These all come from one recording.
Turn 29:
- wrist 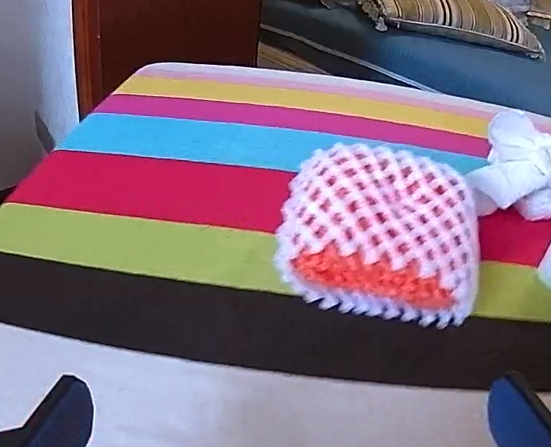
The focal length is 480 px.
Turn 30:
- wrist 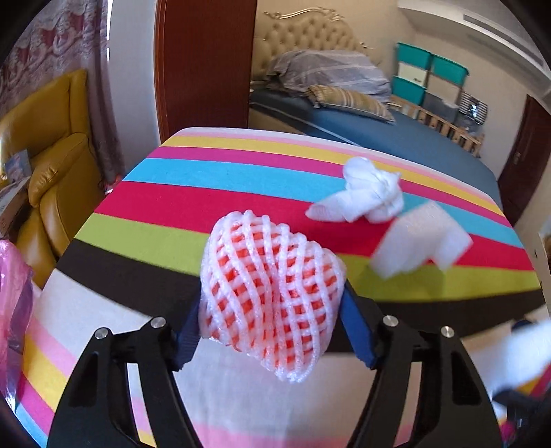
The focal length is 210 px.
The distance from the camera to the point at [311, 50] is 122 cm.
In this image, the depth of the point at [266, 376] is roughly 11 cm.
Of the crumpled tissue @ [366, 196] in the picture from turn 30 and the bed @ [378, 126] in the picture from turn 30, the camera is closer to the crumpled tissue.
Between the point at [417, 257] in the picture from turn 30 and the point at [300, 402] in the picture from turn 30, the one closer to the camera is the point at [300, 402] in the picture from turn 30.
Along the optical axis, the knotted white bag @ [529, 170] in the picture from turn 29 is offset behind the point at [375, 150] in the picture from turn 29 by 4 cm.
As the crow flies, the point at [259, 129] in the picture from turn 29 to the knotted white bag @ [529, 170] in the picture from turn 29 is 19 cm.
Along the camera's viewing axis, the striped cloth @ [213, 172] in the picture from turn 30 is 25 cm out.
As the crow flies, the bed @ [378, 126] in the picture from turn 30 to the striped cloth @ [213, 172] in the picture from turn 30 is 112 cm.
